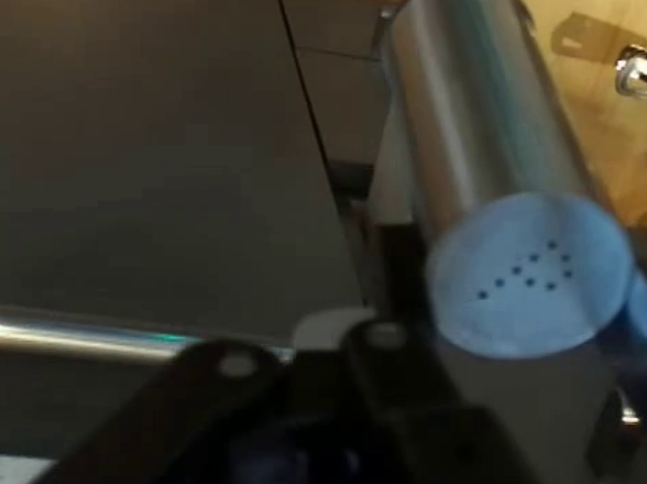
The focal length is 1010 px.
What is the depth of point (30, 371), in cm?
34.0
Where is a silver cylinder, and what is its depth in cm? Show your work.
Position in the image: (529, 245)
Edge pixels: (412, 182), (578, 149)
Span in the image = sqrt((578 - 412)**2 + (182 - 149)**2) = 169 px
Physical span ~ 2.6 cm
Distance from the camera = focal length * physical span / span in the image = 1010 * 2.6 / 169 = 15.5 cm
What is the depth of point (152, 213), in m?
0.498
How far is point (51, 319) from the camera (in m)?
0.333
